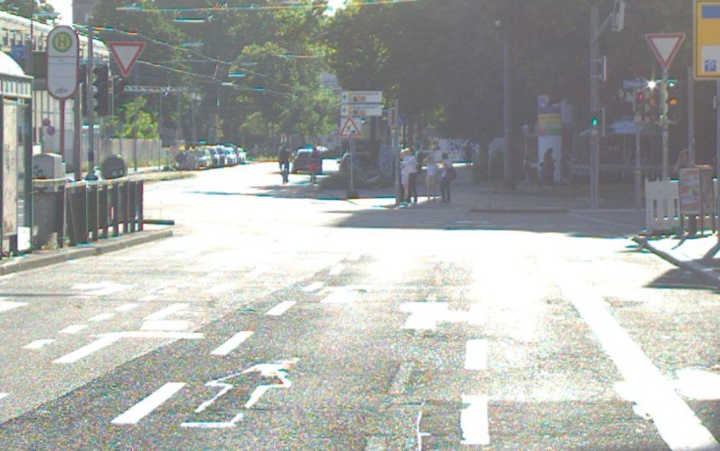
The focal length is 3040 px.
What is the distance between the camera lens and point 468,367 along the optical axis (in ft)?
74.0

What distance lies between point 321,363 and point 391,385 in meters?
2.36

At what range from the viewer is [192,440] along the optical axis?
1665 cm

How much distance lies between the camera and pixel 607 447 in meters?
16.3

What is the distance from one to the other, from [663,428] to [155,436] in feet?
9.73

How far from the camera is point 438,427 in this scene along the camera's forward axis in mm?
17524

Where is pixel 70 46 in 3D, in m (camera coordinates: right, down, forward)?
(-4.70, -2.88, 49.23)

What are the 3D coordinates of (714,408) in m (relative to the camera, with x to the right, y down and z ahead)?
(2.22, 1.14, 19.10)

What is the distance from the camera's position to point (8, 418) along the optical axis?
58.6ft

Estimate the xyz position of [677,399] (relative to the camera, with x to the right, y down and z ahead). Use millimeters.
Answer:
(2056, 1115, 19710)

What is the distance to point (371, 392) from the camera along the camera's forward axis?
20.1 meters

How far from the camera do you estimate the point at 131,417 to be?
711 inches

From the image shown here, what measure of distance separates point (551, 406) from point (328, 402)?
4.65 ft

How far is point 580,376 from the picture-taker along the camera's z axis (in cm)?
2180

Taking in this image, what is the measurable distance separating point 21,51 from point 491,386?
80.5ft

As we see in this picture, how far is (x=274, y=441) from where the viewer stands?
16.6 m
